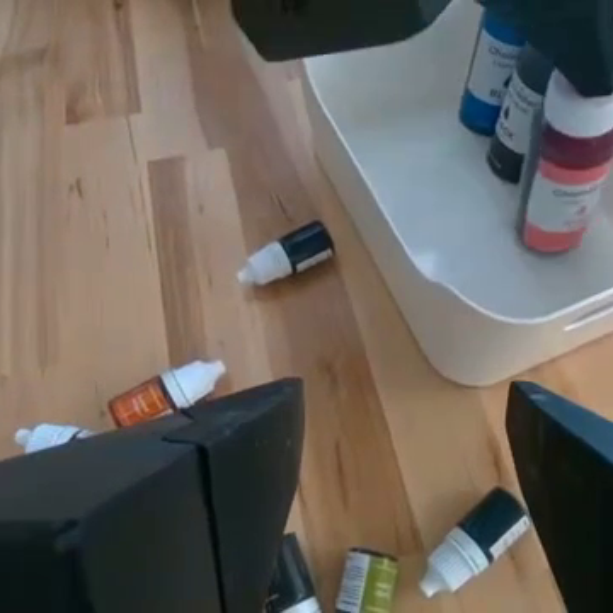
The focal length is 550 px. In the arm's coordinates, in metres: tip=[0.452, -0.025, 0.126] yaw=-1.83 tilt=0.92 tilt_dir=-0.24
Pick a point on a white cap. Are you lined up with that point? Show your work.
White cap: at (579, 116)
Spot straight below the gripper: (394, 529)
Offset right in the picture: about 0.068 m
Offset up in the picture: about 0.122 m
Picture right, in the arm's axes = (cos(yaw), sin(yaw)) = (cos(-1.83), sin(-1.83)) = (-0.256, -0.967)
Picture up, in the arm's axes = (-sin(yaw), cos(yaw)) = (0.967, -0.256)
Move = offset right * picture right + offset up * picture up = 0.068 * (-0.256, -0.967) + 0.122 * (0.967, -0.256) = (0.101, -0.097) m
Goal = tip + move = (0.452, -0.025) + (0.101, -0.097) = (0.553, -0.122) m
Distance to move = sqrt(0.101^2 + (-0.097)^2) = 0.140 m
Lined up (within 0.02 m)? 0.140 >= 0.02, so no
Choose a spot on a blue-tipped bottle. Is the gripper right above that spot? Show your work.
Blue-tipped bottle: at (499, 41)
Spot straight below the gripper: (394, 529)
Offset right in the picture: about 0.056 m
Offset up in the picture: about 0.211 m
Picture right, in the arm's axes = (cos(yaw), sin(yaw)) = (cos(-1.83), sin(-1.83)) = (-0.256, -0.967)
Picture up, in the arm's axes = (-sin(yaw), cos(yaw)) = (0.967, -0.256)
Move = offset right * picture right + offset up * picture up = 0.056 * (-0.256, -0.967) + 0.211 * (0.967, -0.256) = (0.190, -0.108) m
Goal = tip + move = (0.452, -0.025) + (0.190, -0.108) = (0.642, -0.133) m
Distance to move = sqrt(0.190^2 + (-0.108)^2) = 0.219 m
Lined up (within 0.02 m)? 0.219 >= 0.02, so no
